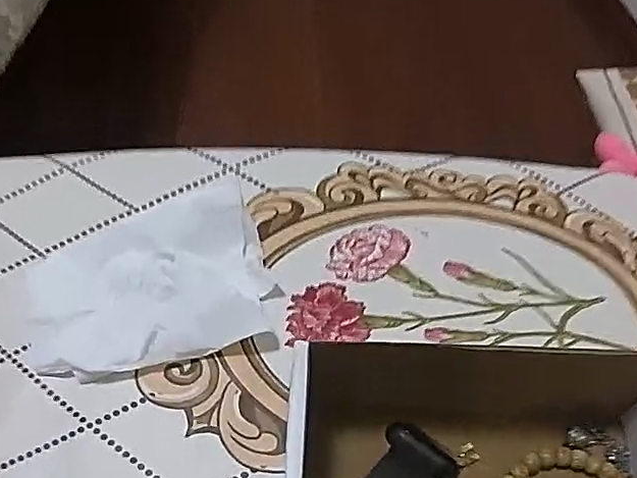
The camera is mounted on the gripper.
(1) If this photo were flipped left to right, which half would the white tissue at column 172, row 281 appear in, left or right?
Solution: right
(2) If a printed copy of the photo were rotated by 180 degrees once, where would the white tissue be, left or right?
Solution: right
